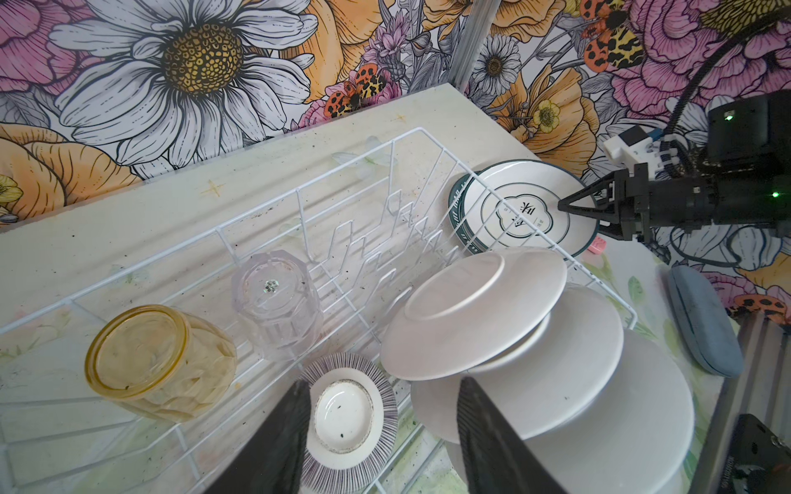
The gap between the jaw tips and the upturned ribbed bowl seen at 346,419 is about seventeen centimetres.
